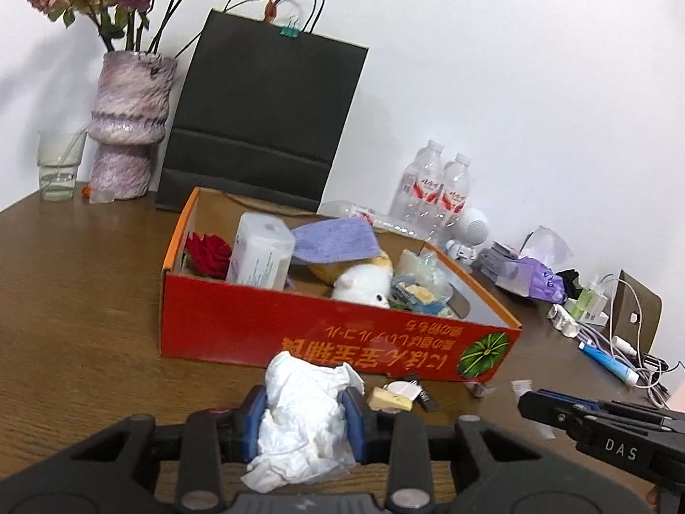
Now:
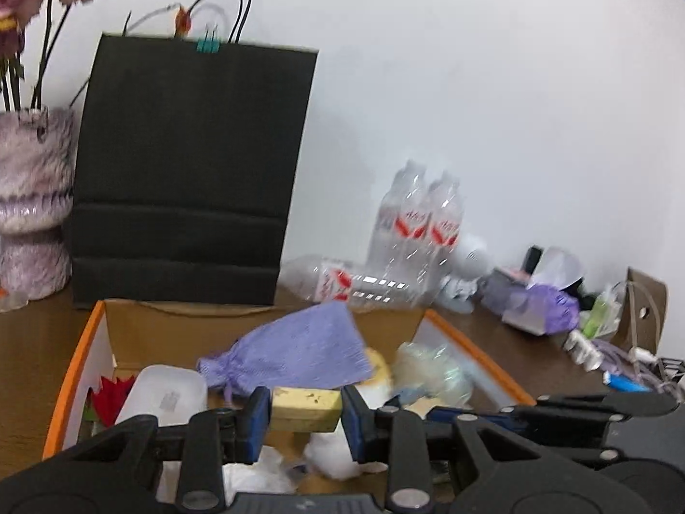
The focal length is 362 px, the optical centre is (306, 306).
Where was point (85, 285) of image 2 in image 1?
[170, 190]
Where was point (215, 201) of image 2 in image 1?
[281, 143]
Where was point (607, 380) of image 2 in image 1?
[582, 347]
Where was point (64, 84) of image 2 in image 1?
[166, 40]
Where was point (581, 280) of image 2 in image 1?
[575, 273]
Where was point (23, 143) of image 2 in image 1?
[139, 77]
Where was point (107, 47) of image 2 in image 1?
[214, 19]
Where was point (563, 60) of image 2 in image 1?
[577, 78]
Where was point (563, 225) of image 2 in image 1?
[563, 220]
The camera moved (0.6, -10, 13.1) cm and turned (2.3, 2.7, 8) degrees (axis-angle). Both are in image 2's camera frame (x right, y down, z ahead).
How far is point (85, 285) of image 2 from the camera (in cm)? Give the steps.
Same point in image 1: (170, 190)
Lens distortion: too large to triangulate
Estimated depth ≈ 37.3 cm
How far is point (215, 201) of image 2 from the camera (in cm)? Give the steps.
Same point in image 1: (281, 143)
Lens distortion: too large to triangulate
Estimated depth ≈ 38.4 cm
